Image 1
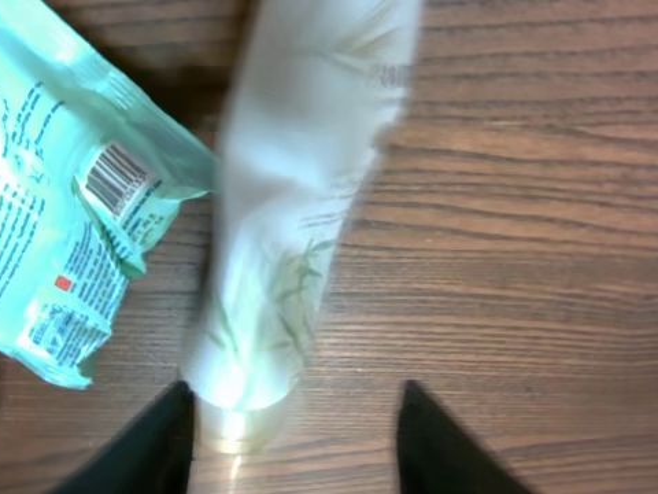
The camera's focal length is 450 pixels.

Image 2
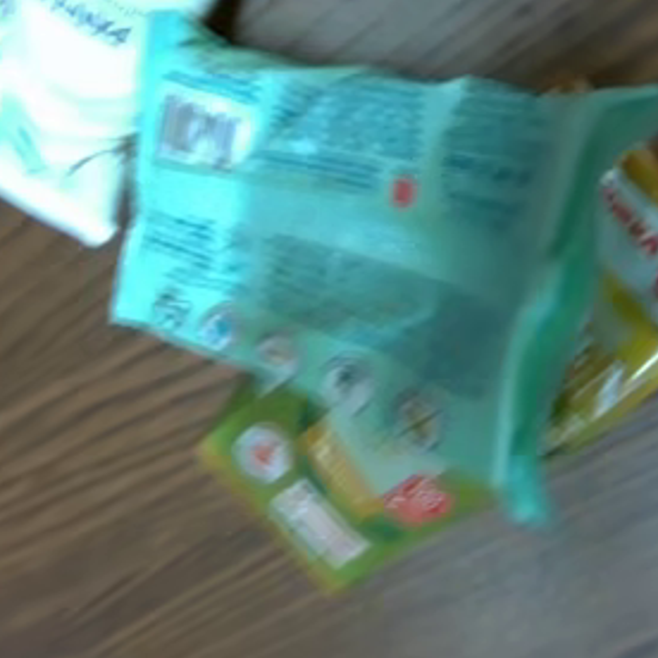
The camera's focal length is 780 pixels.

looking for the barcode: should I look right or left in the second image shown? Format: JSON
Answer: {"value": "left"}
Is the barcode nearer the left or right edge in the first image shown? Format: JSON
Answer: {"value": "left"}
